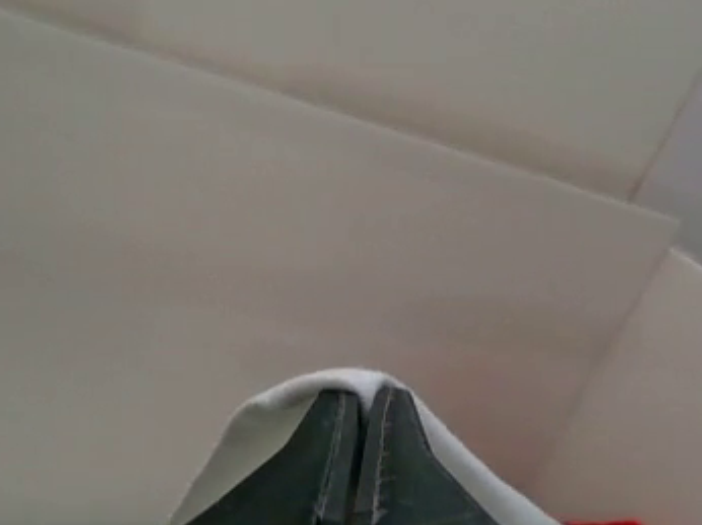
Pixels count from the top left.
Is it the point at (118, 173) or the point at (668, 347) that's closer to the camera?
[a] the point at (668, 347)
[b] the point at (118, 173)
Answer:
[b] the point at (118, 173)
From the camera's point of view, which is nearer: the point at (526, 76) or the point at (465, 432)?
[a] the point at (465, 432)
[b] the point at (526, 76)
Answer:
[b] the point at (526, 76)
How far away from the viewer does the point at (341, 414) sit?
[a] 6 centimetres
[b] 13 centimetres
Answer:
[b] 13 centimetres
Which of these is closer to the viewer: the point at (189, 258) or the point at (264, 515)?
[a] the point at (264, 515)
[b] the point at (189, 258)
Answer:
[a] the point at (264, 515)
